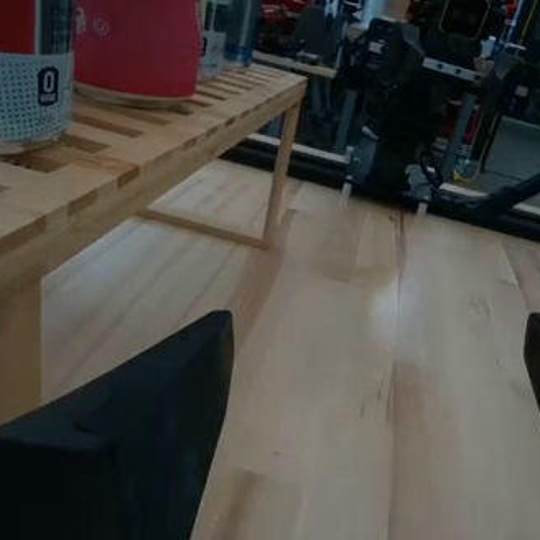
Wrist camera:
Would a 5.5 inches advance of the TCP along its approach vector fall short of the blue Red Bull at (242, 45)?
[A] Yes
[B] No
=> A
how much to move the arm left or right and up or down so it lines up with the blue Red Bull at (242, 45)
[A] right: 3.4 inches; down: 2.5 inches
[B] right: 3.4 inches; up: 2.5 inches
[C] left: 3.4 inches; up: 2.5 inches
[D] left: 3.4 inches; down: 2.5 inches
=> C
